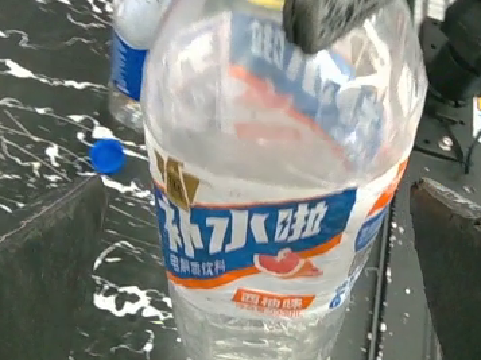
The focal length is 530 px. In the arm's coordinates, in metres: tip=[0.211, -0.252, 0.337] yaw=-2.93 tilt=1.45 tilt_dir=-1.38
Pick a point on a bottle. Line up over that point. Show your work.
Bottle: pixel (278, 144)
Where the gripper would land: (253, 191)
Gap right in the picture ≈ -0.003 m
Gap up in the picture ≈ -0.009 m, after correcting for the viewing angle (in raw pixels, the point is above the landing spot)
Picture right, in the arm's axes = (cos(yaw), sin(yaw)) = (cos(-2.93), sin(-2.93)) = (-0.978, -0.210)
Picture up, in the arm's axes = (-sin(yaw), cos(yaw)) = (0.210, -0.978)
Move = gap right × picture right + gap up × picture up = -0.003 × (-0.978, -0.210) + (-0.009) × (0.210, -0.978) = (0.001, 0.009) m
Goal = tip + move = (0.211, -0.252) + (0.001, 0.009) = (0.212, -0.243) m
Length of the move = √(0.001² + 0.009²) = 0.009 m
Lined up to begin with (within 0.02 m)? 0.009 < 0.02, so yes
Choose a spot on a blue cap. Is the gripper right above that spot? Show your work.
Blue cap: pixel (107, 153)
Where the gripper would land: (253, 191)
Gap right in the picture ≈ -0.085 m
Gap up in the picture ≈ 0.181 m
Picture right, in the arm's axes = (cos(yaw), sin(yaw)) = (cos(-2.93), sin(-2.93)) = (-0.978, -0.210)
Picture up, in the arm's axes = (-sin(yaw), cos(yaw)) = (0.210, -0.978)
Move = gap right × picture right + gap up × picture up = -0.085 × (-0.978, -0.210) + 0.181 × (0.210, -0.978) = (0.121, -0.159) m
Goal = tip + move = (0.211, -0.252) + (0.121, -0.159) = (0.332, -0.411) m
Length of the move = √(0.121² + (-0.159)²) = 0.200 m
Lined up (within 0.02 m)? 0.200 ≥ 0.02, so no
